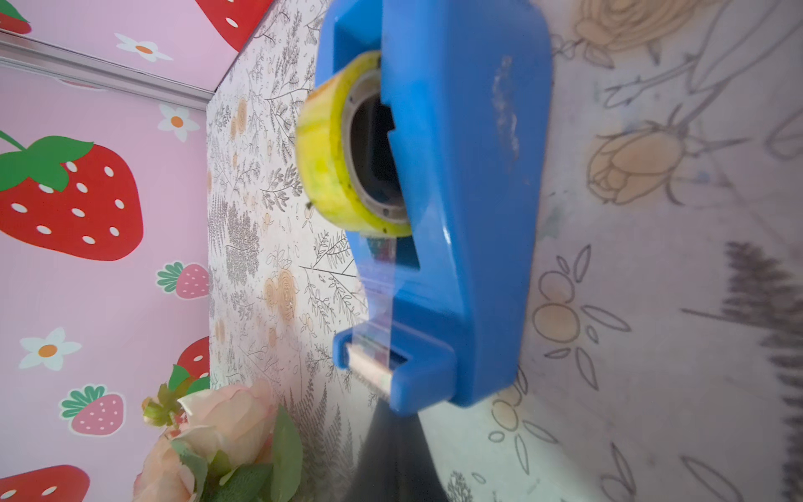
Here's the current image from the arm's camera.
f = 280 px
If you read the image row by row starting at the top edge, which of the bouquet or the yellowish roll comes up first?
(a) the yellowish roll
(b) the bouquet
(a) the yellowish roll
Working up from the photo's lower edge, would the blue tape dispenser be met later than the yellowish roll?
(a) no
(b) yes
(b) yes
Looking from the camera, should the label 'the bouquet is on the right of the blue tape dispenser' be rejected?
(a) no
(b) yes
(b) yes
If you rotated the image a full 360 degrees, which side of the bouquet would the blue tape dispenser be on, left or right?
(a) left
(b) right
(b) right
